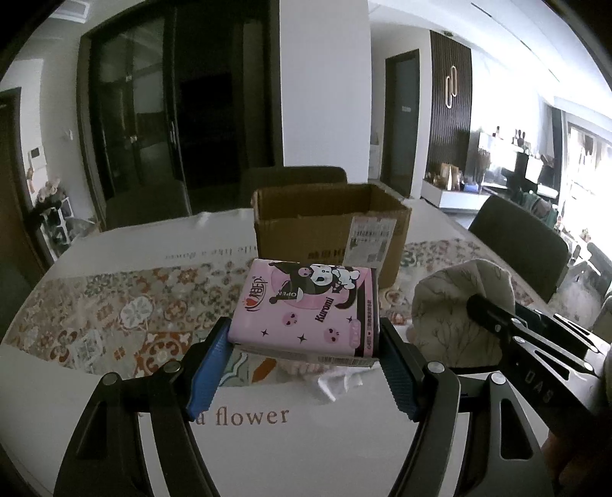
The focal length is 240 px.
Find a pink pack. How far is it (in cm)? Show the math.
Position in the image: (306, 306)
Edge pixels: (236, 307), (376, 318)
Apparent size = sqrt((376 - 236)^2 + (318 - 307)^2) = 140 px
Physical size ≈ 6.7 cm
Depth = focal length * physical size / apparent size = 240 * 6.7 / 140 = 11.5 cm
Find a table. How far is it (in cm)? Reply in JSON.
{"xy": [268, 451], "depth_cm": 19.2}
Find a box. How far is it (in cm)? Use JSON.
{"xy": [329, 217], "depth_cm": 30.8}
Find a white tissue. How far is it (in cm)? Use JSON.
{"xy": [340, 382], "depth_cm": 26.4}
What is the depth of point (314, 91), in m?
1.19
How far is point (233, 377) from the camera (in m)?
0.27
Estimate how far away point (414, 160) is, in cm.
261.3
